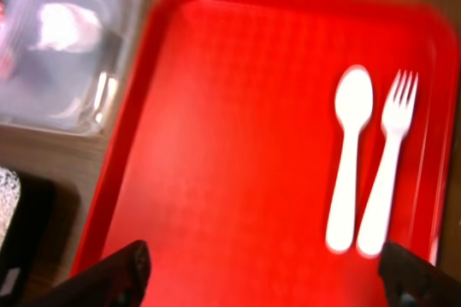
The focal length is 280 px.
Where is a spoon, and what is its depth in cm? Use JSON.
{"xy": [354, 91], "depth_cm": 25.0}
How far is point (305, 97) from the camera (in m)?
0.26
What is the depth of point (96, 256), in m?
0.26
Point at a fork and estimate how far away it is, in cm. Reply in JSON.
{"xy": [398, 111], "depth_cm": 24.6}
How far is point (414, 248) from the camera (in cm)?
23.1
